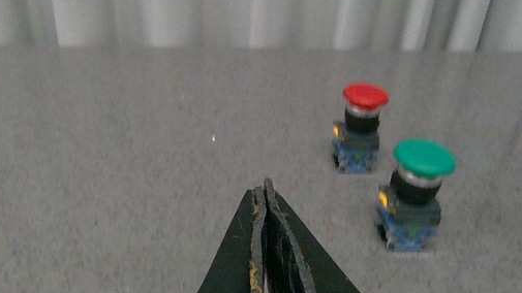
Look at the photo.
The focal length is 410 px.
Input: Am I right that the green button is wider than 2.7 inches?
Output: no
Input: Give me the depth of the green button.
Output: 10.7 inches
